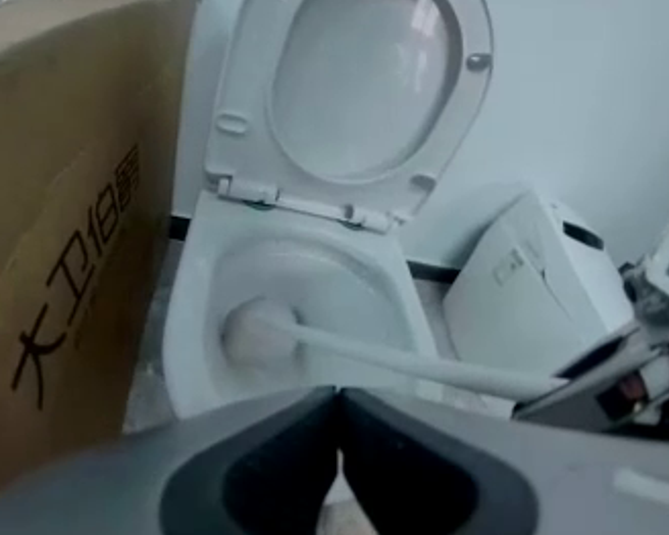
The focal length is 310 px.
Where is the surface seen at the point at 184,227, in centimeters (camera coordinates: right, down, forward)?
(-42.4, -10.7, 81.2)

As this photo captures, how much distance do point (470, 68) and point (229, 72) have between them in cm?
32.3

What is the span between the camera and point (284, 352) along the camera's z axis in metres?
0.430

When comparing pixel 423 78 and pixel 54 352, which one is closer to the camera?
pixel 54 352

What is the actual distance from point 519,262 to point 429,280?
16.78 inches

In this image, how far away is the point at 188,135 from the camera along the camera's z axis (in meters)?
0.615

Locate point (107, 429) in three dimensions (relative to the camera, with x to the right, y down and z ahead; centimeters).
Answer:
(-36.8, 27.3, 41.1)

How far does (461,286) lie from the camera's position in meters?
1.024

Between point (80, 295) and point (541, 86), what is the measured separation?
101.9 cm

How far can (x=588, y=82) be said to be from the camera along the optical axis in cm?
62.0

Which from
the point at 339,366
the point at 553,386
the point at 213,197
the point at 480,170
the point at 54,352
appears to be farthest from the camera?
the point at 480,170

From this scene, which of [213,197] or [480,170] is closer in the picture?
[213,197]

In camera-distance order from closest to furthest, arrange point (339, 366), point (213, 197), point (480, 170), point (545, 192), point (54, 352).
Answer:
point (54, 352), point (213, 197), point (339, 366), point (480, 170), point (545, 192)

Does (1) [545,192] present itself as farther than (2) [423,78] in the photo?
Yes

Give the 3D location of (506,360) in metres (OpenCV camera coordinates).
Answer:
(0.496, 0.276, 0.817)

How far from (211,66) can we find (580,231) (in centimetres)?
104.7

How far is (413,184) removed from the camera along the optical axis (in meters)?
0.480

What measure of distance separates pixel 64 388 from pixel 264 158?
0.377 m

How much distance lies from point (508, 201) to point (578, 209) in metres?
0.377

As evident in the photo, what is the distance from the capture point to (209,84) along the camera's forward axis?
0.539 m

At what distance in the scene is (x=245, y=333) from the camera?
43.0cm

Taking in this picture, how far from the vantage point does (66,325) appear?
0.850 ft

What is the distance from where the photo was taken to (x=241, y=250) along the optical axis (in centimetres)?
47.5
